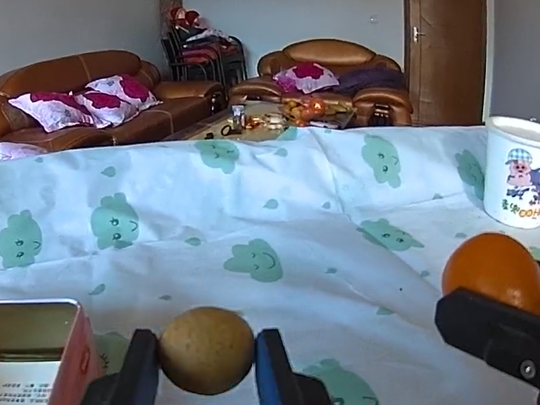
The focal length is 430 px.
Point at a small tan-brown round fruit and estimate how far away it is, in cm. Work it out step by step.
Pixel: (204, 344)
Opposite edges: (160, 351), (252, 351)
Span in the image = 252 - 160 = 92 px
Actual span ≈ 2.5 cm
Depth = focal length × actual span / span in the image = 430 × 2.5 / 92 = 11.7 cm
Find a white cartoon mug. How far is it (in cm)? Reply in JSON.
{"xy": [529, 154], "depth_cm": 31.6}
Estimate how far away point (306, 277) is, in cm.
31.0
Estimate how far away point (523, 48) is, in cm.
276.4
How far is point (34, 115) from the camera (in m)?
2.312
